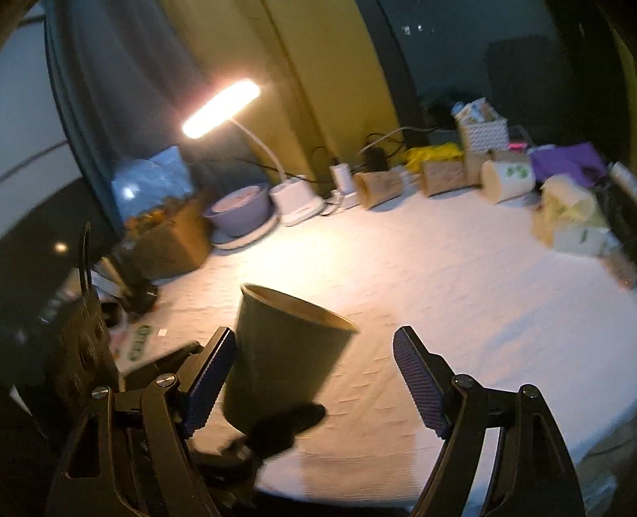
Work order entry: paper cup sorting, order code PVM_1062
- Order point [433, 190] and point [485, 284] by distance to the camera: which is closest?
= point [485, 284]
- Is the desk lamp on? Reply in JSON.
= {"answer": "yes"}
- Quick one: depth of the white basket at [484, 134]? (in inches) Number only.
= 14.8
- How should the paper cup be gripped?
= Gently, so it isn't crushed.
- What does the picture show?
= Black gripper jaws and a paper cup are in front of a cluttered, white-covered table lit by a lamp.
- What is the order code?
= PVM_1062
